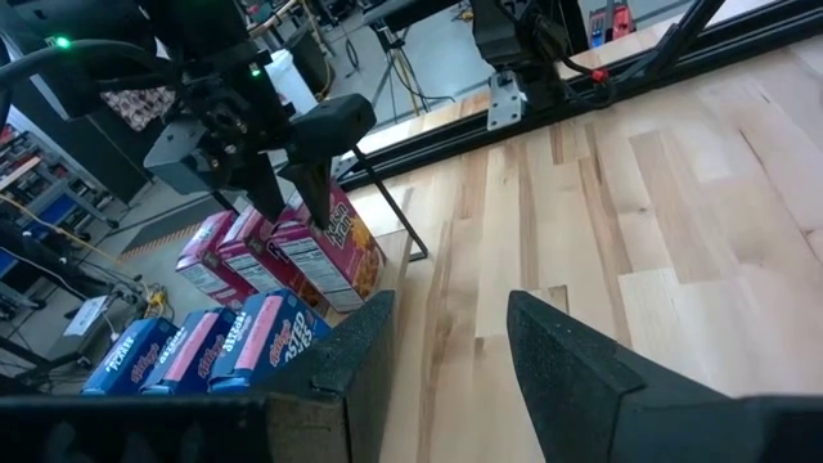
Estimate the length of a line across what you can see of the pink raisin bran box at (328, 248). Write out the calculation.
Real size ≈ 7.5 cm
Edges: (302, 272), (360, 219)
Size in pixels = √((360 − 302)² + (272 − 219)²) = 79 px
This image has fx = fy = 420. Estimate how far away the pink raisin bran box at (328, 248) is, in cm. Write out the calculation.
Depth = focal length × real size ÷ size in pixels = 420 × 7.5 ÷ 79 = 39.9 cm
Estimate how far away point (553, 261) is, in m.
0.408
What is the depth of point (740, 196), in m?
0.359
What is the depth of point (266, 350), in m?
0.258
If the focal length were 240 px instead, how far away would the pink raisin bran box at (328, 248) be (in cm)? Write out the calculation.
Depth = focal length × real size ÷ size in pixels = 240 × 7.5 ÷ 79 = 22.8 cm
